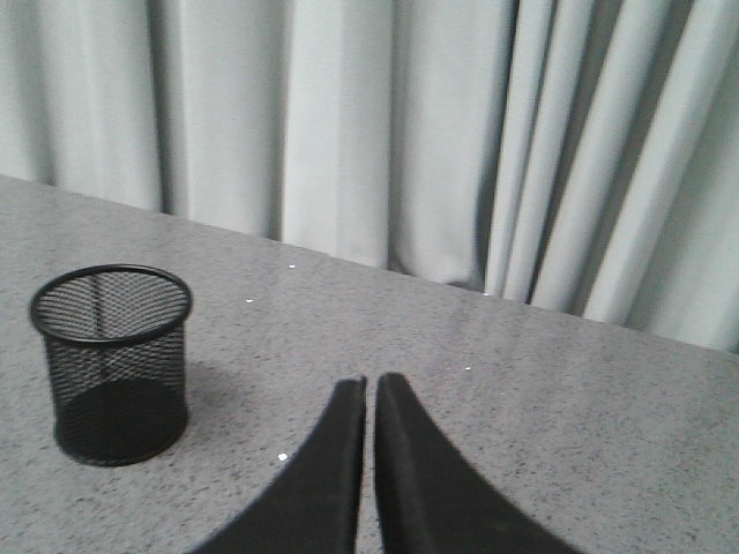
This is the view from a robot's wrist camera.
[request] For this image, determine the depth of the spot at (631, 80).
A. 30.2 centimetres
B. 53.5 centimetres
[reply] B
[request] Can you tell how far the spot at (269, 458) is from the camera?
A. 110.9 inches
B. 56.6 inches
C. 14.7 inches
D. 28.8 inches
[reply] C
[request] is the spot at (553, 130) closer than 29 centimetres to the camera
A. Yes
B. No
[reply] B
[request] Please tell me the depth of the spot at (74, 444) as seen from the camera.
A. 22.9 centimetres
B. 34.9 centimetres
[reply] B
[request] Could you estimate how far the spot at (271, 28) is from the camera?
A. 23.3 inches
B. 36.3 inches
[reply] A
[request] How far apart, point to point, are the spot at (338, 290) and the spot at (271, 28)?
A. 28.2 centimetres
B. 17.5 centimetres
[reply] A
